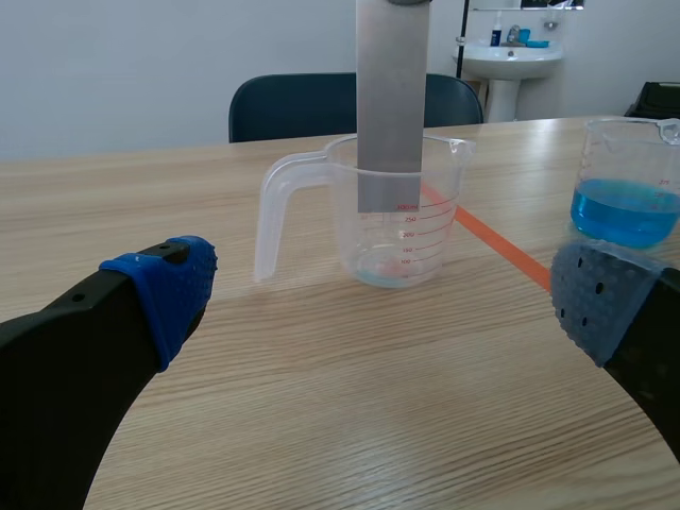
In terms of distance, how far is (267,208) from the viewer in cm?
25.8

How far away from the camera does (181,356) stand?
0.221 m

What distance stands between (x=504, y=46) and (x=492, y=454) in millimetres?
2024

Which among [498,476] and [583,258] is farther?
[498,476]

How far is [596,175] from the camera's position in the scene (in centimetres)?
32.0

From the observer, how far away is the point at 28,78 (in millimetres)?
975

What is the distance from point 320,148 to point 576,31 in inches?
68.57

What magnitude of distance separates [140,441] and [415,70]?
241 mm

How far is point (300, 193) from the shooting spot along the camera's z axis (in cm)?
43.3

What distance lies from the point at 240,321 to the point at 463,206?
0.252 meters

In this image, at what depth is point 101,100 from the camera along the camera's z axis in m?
1.039

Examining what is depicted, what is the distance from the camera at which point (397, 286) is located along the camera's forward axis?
28.2 cm

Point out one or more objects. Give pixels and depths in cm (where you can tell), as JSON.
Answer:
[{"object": "beaker", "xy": [394, 214]}, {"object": "dark chair", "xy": [338, 101], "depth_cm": 71.8}, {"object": "plate", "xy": [392, 101], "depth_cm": 25.6}]

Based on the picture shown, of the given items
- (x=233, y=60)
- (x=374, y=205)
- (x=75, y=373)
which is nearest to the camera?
(x=75, y=373)

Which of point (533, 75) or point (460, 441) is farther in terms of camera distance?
point (533, 75)

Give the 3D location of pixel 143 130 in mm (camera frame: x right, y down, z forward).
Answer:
(-529, -351, 1098)

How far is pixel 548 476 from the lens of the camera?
0.164m

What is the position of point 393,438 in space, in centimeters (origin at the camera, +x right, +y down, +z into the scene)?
(2.1, 7.6, 17.9)
